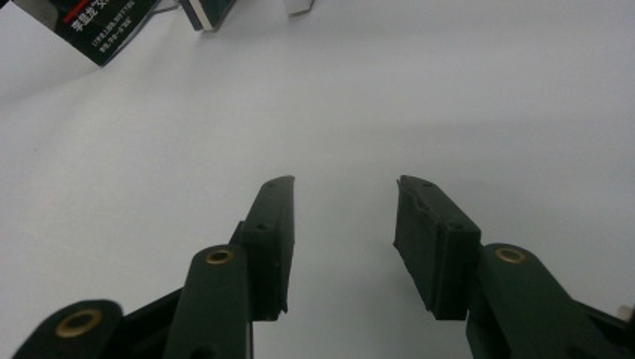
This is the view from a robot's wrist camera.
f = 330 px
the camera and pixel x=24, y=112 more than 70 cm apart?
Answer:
No
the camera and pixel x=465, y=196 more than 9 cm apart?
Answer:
Yes
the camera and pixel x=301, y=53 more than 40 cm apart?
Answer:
No
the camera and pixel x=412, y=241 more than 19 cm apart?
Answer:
No
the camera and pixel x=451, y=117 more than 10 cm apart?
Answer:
Yes
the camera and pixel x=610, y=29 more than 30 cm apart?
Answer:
No
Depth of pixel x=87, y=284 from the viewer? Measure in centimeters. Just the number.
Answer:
16.5
